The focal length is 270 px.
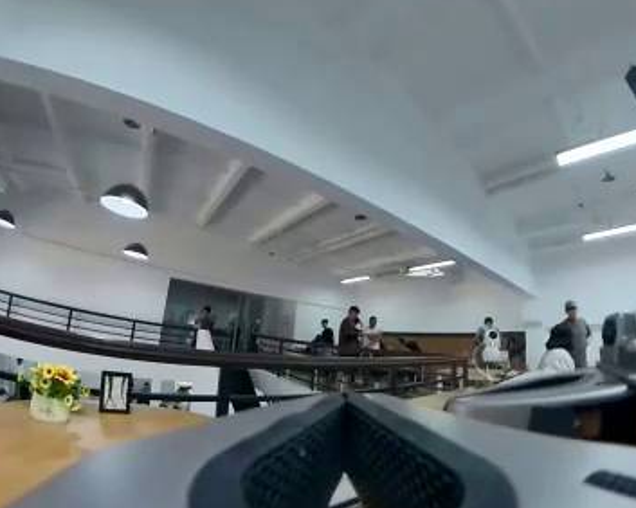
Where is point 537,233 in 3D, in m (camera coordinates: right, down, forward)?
(3.920, -0.408, 3.997)

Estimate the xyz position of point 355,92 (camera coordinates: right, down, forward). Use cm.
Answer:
(29.4, -133.4, 204.7)

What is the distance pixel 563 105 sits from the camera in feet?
6.57

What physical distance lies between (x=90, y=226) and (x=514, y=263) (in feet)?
24.34

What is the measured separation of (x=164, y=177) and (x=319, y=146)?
11.437 feet

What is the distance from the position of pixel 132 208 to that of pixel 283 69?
183.2cm

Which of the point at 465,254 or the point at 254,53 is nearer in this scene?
the point at 254,53

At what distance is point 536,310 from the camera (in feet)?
13.30

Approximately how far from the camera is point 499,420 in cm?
10.3

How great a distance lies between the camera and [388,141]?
7.073 ft

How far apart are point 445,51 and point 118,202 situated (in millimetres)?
3240

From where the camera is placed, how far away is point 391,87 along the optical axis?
2.36 meters

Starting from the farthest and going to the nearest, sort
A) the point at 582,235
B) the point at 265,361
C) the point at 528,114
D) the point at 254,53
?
the point at 582,235 → the point at 528,114 → the point at 254,53 → the point at 265,361

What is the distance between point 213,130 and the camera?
50.70 inches

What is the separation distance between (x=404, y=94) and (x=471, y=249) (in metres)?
1.79

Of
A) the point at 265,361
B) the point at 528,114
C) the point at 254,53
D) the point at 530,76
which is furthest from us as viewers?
the point at 528,114

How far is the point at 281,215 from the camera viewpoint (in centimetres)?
508.5

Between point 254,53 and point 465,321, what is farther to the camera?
point 465,321

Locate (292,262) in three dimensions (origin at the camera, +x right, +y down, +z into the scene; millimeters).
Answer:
(-570, 180, 6087)

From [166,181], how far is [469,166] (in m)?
4.55

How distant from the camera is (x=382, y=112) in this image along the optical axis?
220.4cm

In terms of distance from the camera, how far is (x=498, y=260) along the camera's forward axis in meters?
3.13

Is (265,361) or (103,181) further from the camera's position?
(103,181)
